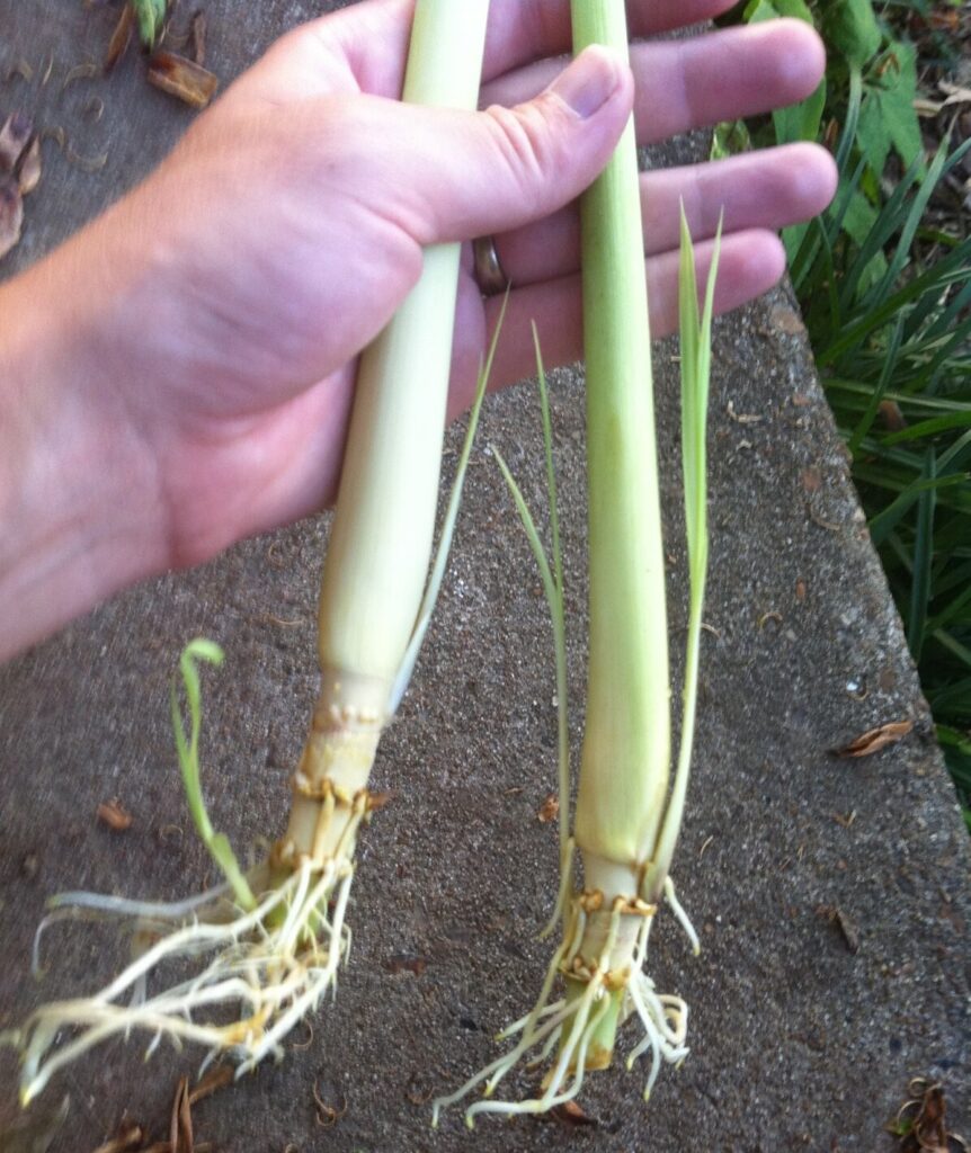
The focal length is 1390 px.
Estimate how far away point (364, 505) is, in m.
0.338
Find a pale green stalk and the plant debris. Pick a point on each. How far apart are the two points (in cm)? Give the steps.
Pale green stalk: at (694, 519), depth ≈ 34.1 cm
Plant debris: at (875, 739), depth ≈ 42.0 cm
Gap in the image plane ≈ 9.2 cm
Depth gap = 42.0 - 34.1 = 7.9 cm
Straight-line distance = √(gap in the image plane² + depth gap²) = √(9.2² + 7.9²) = 12.1 cm
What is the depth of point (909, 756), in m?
0.421
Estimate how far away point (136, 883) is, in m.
0.409
